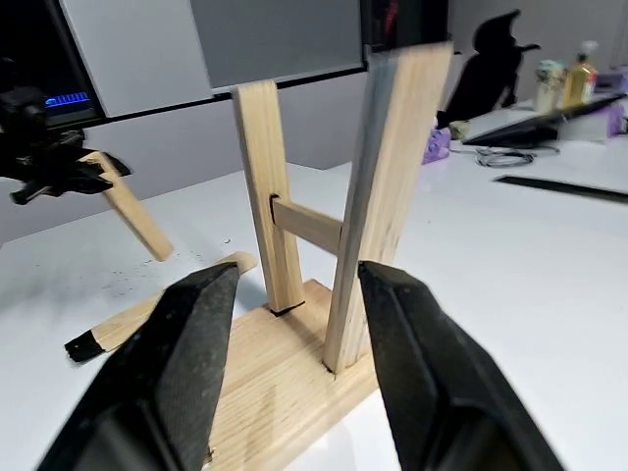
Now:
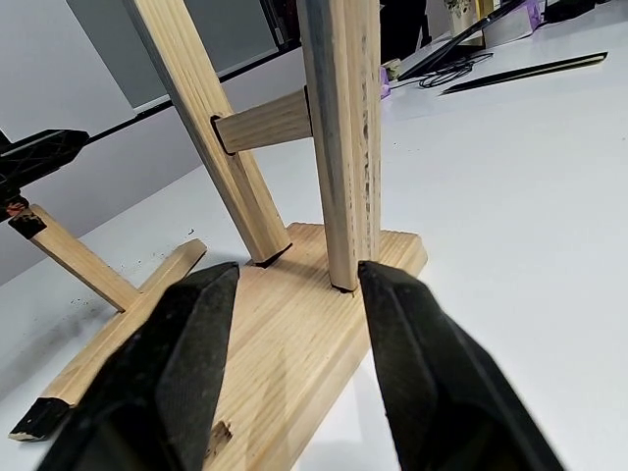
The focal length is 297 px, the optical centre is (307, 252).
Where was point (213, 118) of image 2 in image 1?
[272, 196]
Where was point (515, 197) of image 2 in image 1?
[503, 333]
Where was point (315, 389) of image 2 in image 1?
[281, 449]
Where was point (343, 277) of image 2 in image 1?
[332, 361]
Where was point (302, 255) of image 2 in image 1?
[309, 317]
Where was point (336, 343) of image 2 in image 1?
[308, 417]
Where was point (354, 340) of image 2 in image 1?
[323, 417]
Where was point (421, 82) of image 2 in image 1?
[479, 157]
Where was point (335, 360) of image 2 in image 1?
[302, 430]
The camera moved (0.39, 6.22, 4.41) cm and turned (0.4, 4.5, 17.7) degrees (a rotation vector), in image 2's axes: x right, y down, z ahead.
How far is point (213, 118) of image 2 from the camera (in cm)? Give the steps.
Match in image 1: (272, 196)
Lens distortion: small
Without the rotation = (272, 196) rotated by (-0.4, -4.5, -17.7) degrees = (233, 214)
Parallax in y = 214 - 118 = 96 px
Pixels from centre = 214 - 252 = -38 px
Depth = (focal length * move down - pixels from centre * move ahead) / parallax = (297 * 6.22 - (-38) * 4.41) / 96 = (1847.34 - (-167.58)) / 96 = 2014.92 / 96 = 21.0 cm
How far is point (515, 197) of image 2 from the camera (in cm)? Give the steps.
Match in image 1: (503, 333)
Lens distortion: small
Without the rotation = (503, 333) rotated by (-0.4, -4.5, -17.7) degrees = (486, 274)
Parallax in y = 274 - 197 = 77 px
Pixels from centre = 274 - 252 = 22 px
Depth = (focal length * move down - pixels from centre * move ahead) / parallax = (297 * 6.22 - 22 * 4.41) / 77 = (1847.34 - 97.02) / 77 = 1750.32 / 77 = 22.7 cm
